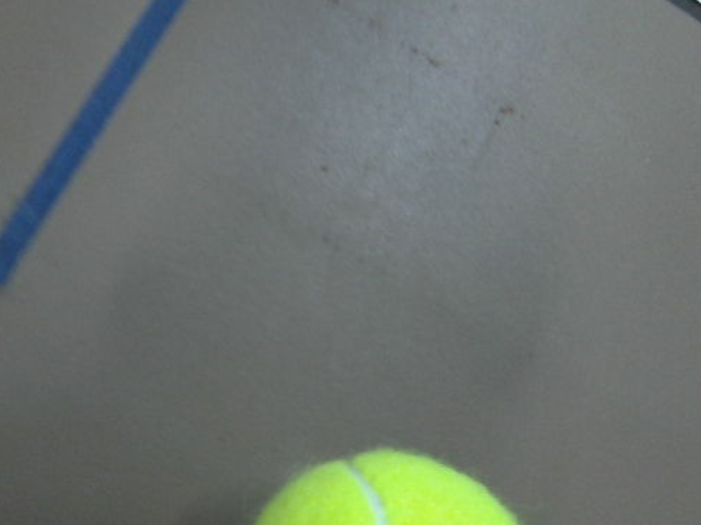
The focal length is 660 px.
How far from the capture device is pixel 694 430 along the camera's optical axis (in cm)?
25.3

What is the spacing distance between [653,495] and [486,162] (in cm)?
13.8

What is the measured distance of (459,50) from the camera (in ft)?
0.83

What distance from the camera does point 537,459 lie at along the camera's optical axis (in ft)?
0.78

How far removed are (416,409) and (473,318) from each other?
39mm

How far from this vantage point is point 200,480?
210 mm

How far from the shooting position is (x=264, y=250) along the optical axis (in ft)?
0.74

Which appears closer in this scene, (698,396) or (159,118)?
(159,118)

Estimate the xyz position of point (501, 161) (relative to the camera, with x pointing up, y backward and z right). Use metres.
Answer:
(0.038, -0.250, 0.057)

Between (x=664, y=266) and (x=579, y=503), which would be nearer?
(x=579, y=503)

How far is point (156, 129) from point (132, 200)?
26 mm

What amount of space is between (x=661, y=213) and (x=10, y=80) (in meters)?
0.24

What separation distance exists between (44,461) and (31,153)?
3.91 inches

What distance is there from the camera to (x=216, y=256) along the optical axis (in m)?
0.22

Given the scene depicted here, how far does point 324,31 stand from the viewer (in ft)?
0.79

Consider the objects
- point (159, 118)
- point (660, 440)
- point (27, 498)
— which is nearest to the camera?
point (27, 498)

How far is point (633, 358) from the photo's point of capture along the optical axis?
251 millimetres

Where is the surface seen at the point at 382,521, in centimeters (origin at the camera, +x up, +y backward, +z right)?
(-5.3, -13.3, 0.7)

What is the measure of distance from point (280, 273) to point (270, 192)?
29 millimetres

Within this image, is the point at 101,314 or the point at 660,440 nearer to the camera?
the point at 101,314

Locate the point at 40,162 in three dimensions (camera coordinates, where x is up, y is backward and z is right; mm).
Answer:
(33, -213, -102)

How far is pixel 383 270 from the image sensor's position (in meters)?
0.23

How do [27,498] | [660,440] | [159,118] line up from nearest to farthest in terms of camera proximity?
1. [27,498]
2. [159,118]
3. [660,440]
